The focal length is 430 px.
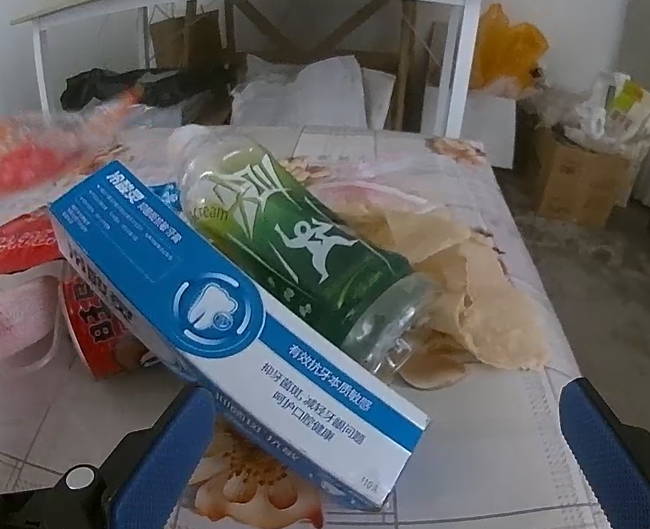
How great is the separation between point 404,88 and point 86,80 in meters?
1.06

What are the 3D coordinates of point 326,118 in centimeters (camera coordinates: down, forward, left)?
(-46.7, 130.6, 0.6)

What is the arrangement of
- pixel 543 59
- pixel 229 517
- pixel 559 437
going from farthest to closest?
pixel 543 59, pixel 559 437, pixel 229 517

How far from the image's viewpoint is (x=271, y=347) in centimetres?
16.9

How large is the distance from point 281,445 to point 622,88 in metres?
1.96

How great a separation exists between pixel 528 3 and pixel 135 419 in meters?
2.12

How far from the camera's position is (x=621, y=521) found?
5.8 centimetres

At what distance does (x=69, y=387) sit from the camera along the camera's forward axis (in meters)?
0.22

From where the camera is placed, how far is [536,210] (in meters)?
1.34

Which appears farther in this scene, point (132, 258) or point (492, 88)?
point (492, 88)

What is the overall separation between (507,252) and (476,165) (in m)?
0.20

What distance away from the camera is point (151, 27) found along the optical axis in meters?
1.43

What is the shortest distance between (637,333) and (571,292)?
0.724 feet

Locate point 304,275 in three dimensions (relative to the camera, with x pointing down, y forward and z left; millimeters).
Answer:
(5, 202, 10)

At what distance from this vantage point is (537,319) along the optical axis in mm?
271

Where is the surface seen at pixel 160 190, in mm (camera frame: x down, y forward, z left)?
(-47, 255, 106)

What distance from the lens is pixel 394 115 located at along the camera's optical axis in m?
1.41

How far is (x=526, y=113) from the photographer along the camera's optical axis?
1.47m

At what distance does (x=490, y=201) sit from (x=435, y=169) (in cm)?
8.0

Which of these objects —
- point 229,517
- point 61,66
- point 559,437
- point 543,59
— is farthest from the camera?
point 543,59

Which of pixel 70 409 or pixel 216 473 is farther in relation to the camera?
pixel 70 409

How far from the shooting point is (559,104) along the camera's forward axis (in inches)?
52.14

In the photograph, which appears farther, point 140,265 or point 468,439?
point 468,439
